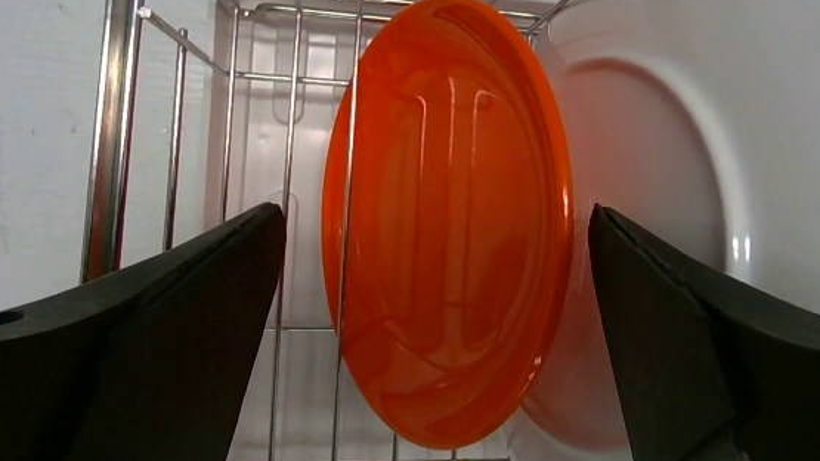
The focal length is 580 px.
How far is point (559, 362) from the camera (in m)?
0.160
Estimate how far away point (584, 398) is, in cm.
15.1
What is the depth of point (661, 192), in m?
0.138
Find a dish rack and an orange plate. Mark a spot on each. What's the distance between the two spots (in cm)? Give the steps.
Dish rack: at (287, 28), depth ≈ 28.4 cm
Orange plate: at (461, 178), depth ≈ 19.4 cm
Gap across the image ≈ 11.1 cm
Depth gap = 28.4 - 19.4 = 9.0 cm
Distance = √(gap across the image² + depth gap²) = √(11.1² + 9.0²) = 14.3 cm
